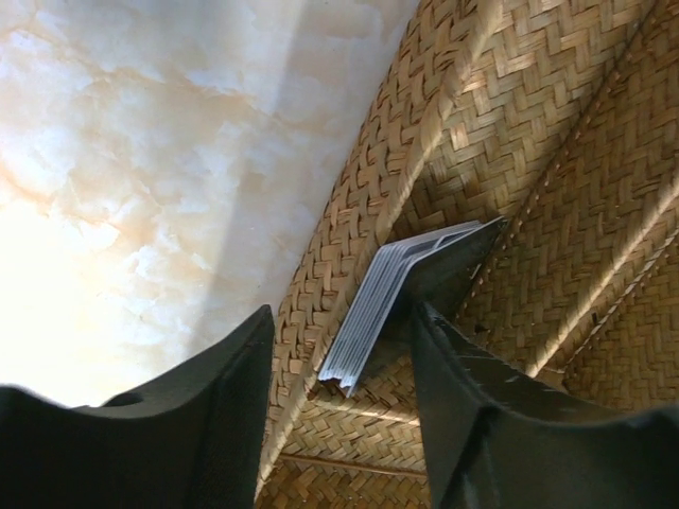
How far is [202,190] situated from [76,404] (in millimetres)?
130

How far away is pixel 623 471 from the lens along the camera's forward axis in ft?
0.132

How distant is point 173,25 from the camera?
0.493ft

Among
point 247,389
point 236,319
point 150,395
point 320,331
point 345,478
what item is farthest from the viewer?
point 345,478

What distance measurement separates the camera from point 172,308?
204 millimetres

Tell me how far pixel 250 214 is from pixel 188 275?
3.9cm

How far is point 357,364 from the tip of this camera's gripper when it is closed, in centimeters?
1.8

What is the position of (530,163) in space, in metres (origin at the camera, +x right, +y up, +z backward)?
(0.082, 0.039, -0.194)

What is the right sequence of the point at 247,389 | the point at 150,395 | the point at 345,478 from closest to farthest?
the point at 150,395 → the point at 247,389 → the point at 345,478

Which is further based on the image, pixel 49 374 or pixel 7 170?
pixel 49 374

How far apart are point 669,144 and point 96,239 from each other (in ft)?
0.689

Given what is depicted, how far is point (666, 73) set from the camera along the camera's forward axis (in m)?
0.155

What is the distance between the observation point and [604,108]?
17.6cm

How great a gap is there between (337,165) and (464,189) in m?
0.055

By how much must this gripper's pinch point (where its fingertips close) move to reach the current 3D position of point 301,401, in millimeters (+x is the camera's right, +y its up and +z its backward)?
(-15, -32, -11)

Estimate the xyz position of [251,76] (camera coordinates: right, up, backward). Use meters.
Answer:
(-0.031, 0.063, -0.162)

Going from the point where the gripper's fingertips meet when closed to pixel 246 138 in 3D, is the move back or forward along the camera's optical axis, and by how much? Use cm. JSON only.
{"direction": "forward", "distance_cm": 2.3}

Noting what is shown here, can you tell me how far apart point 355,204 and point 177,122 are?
0.072m

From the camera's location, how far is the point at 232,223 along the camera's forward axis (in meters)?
0.188

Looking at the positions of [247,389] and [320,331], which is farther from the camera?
[320,331]

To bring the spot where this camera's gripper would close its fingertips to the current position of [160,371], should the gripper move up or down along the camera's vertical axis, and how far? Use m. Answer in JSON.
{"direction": "down", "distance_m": 0.037}

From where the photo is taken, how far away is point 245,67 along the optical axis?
0.160m

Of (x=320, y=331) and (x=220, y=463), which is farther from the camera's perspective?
(x=320, y=331)

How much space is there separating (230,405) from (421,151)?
79mm

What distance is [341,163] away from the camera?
182 millimetres

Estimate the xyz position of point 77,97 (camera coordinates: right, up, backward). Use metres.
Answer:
(-0.089, 0.054, -0.156)

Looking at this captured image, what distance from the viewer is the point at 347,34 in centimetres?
15.9
